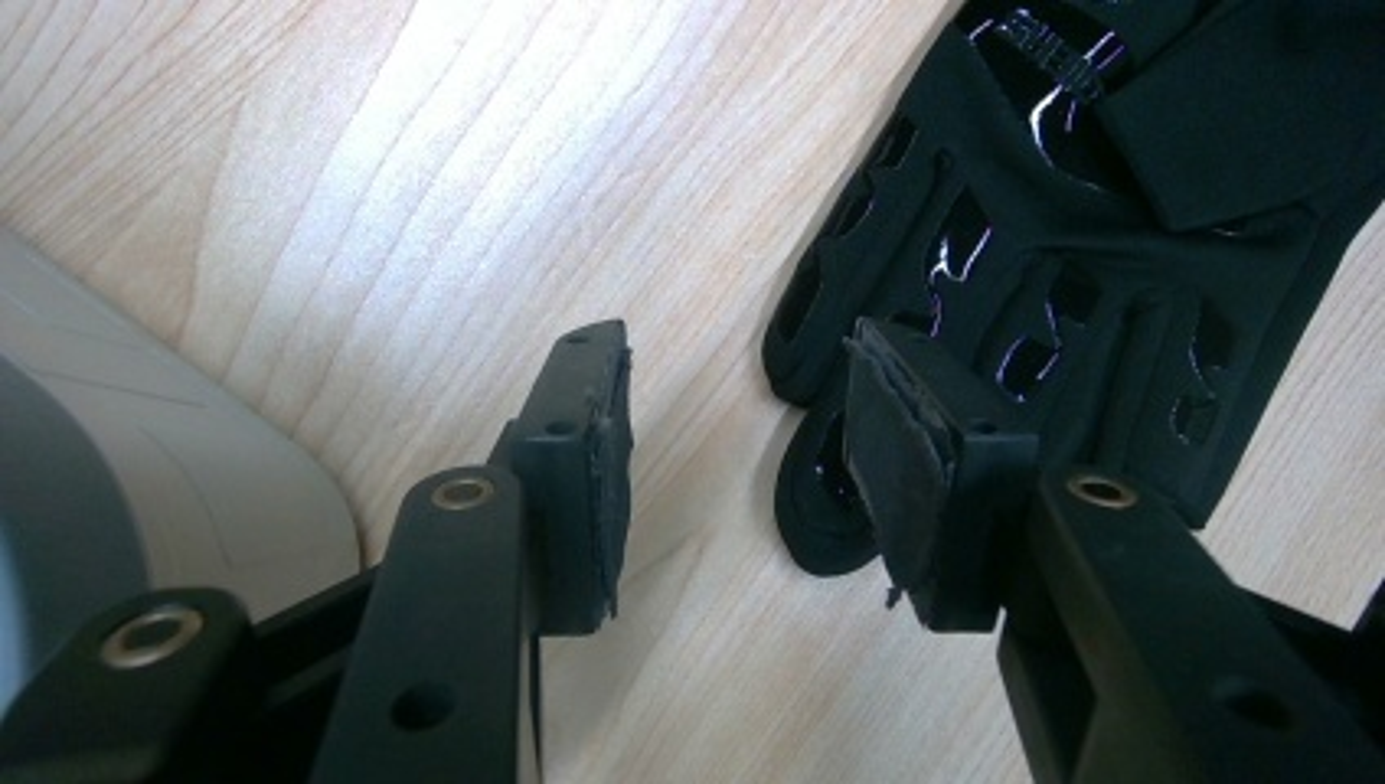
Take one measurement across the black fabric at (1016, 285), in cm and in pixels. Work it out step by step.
Actual span ≈ 11.1 cm
Endpoints: (792, 285), (1324, 285)
Apparent span = 1324 - 792 = 532 px
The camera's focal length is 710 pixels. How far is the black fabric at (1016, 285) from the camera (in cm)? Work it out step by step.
Distance = focal length · actual span / apparent span = 710 · 11.1 / 532 = 14.8 cm
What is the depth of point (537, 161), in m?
0.151
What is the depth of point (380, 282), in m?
0.147
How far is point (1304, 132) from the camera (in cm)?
14.4
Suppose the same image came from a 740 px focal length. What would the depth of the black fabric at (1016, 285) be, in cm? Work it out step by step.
Distance = focal length · actual span / apparent span = 740 · 11.1 / 532 = 15.4 cm
